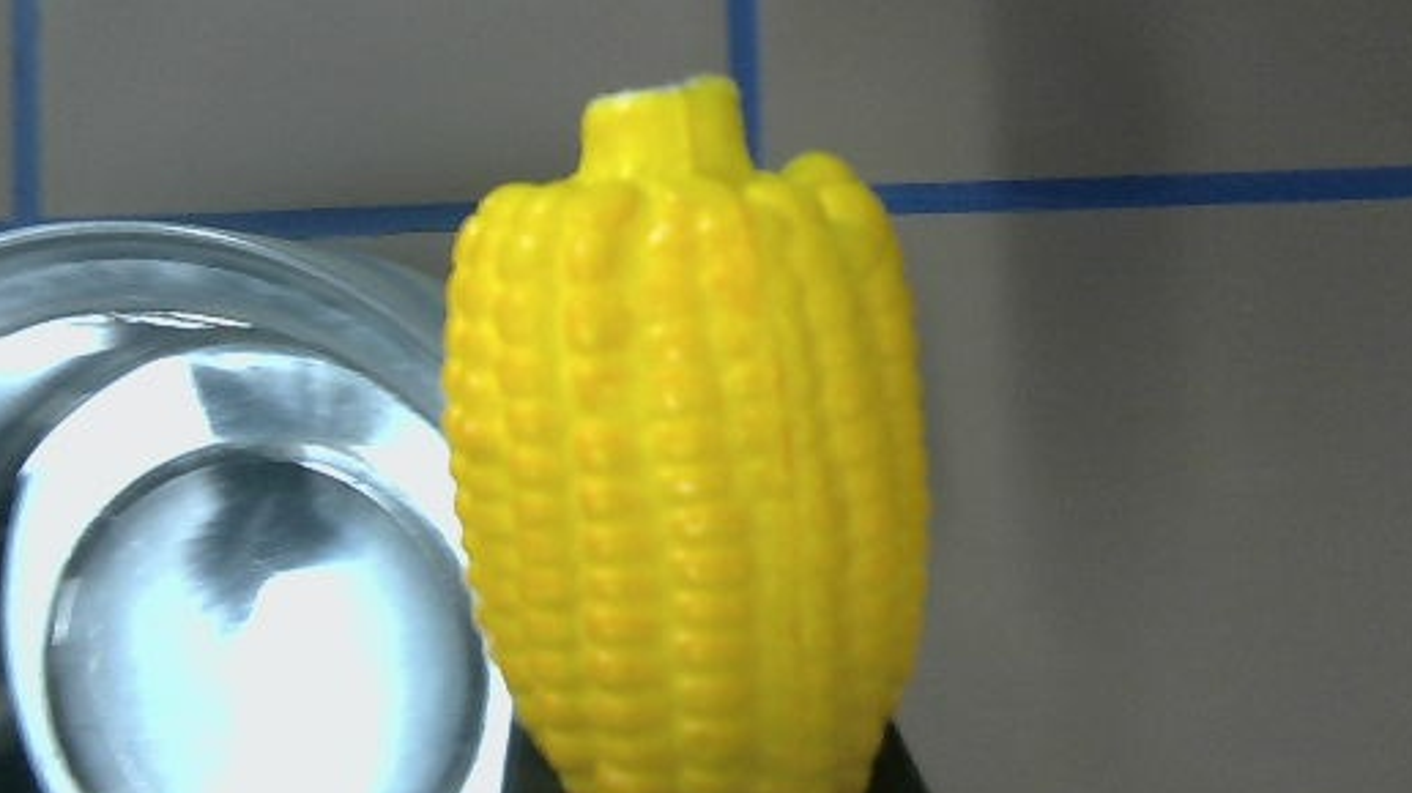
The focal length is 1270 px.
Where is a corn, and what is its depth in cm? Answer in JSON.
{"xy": [685, 430], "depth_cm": 11.8}
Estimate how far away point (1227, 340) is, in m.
0.391
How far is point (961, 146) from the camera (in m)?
0.402
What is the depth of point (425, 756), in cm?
36.3
